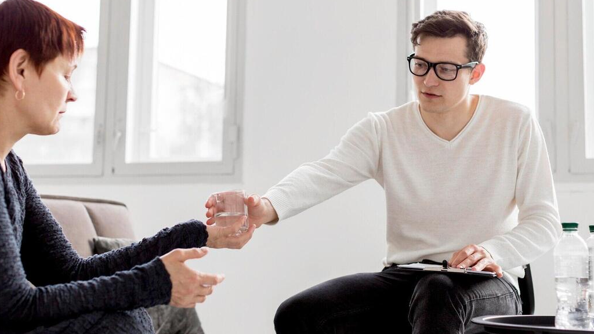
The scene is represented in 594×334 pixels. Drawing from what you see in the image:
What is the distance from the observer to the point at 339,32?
337 centimetres

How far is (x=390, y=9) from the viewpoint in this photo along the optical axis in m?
3.30

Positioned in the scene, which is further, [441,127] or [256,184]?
[256,184]

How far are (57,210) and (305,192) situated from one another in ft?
2.87

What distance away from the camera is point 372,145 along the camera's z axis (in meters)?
2.38

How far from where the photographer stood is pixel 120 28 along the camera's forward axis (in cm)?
385

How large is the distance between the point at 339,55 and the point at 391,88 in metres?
0.31

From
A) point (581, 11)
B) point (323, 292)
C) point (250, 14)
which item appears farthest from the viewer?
point (250, 14)

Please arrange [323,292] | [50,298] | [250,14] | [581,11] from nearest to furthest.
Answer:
[50,298] < [323,292] < [581,11] < [250,14]

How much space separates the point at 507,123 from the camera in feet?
7.37

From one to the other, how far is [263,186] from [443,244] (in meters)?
1.41

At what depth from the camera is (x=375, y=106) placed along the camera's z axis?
326cm

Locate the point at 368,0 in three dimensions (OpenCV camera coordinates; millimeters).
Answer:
(332, -770, 3333)

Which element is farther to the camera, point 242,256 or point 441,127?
point 242,256

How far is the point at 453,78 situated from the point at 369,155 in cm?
37

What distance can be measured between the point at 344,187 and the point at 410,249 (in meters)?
0.31

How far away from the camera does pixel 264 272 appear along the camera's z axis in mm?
3422

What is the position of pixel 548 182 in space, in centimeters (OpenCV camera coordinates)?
(75, 5, 217)

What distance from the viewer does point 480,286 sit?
190 cm

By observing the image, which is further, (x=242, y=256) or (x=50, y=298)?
(x=242, y=256)

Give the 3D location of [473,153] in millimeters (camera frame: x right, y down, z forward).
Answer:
(550, -42, 2245)

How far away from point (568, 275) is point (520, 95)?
1.39 metres

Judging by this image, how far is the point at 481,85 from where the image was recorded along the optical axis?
3.26m
